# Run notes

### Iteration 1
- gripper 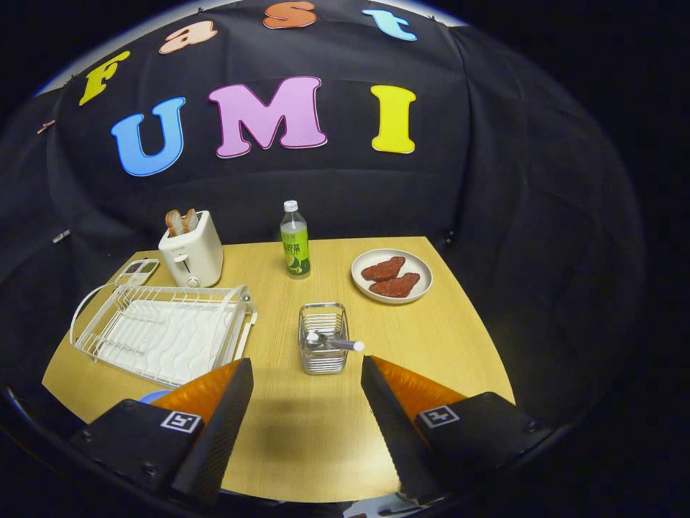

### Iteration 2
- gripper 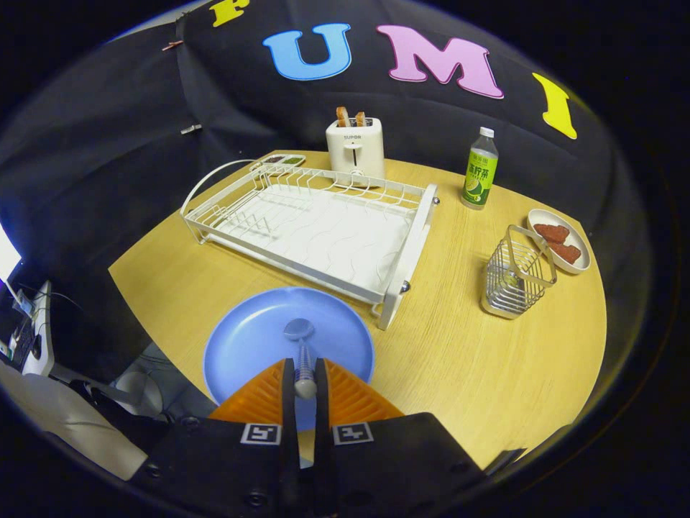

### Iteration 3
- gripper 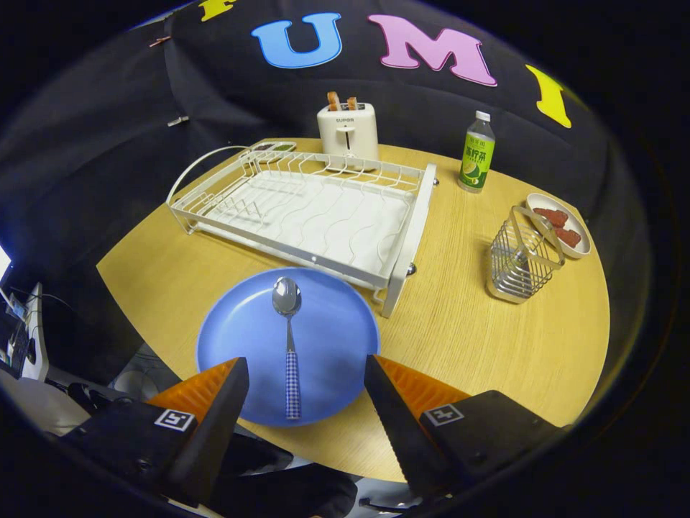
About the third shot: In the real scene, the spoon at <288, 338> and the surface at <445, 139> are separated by 761mm, point to point.
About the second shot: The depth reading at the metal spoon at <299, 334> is 249mm.
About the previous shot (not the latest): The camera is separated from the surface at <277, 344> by 253mm.
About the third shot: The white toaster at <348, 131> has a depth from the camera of 393mm.
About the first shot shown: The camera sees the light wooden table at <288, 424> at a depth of 260mm.
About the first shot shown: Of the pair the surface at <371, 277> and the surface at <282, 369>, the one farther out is the surface at <371, 277>.
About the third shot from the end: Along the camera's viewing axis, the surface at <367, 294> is 514mm out.
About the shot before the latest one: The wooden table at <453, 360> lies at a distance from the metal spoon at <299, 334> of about 190mm.
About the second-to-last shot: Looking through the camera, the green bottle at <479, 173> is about 400mm away.
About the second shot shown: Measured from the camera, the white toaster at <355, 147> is 427mm away.
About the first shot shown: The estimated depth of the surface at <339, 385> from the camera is 330mm.
